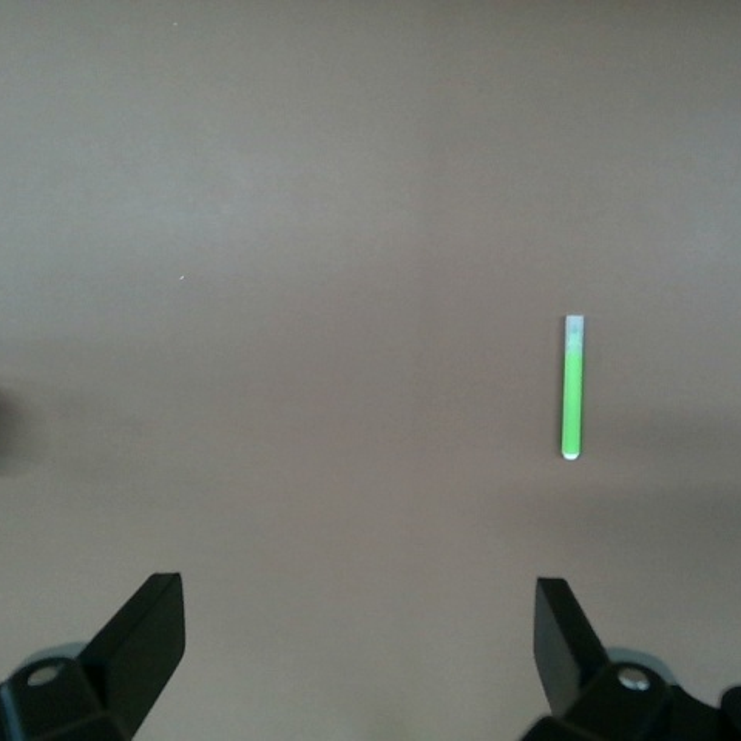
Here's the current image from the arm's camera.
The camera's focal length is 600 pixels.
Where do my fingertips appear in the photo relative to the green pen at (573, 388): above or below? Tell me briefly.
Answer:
The fingertips appear below the green pen at (573, 388) in the photo.
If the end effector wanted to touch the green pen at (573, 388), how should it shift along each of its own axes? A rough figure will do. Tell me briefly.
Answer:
Shift 17 cm to the right, 0 cm up and 38 cm forward.
